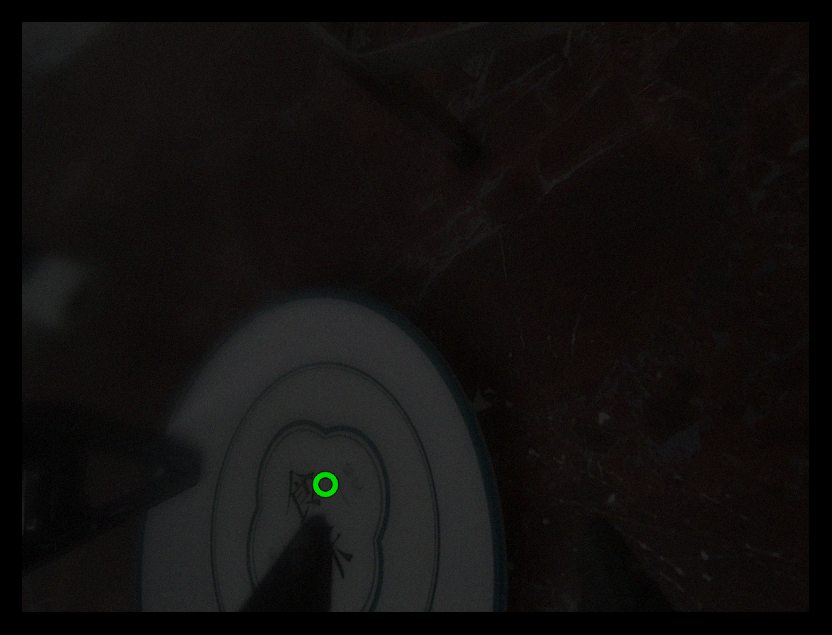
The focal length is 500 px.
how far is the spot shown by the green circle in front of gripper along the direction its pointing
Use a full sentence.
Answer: Looking down the gripper's axis, the fingertips are behind the spot shown by the green circle by 10.2 cm.
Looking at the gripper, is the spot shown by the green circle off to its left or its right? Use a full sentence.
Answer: To bring the tool in line with the spot shown by the green circle, nudge it left.
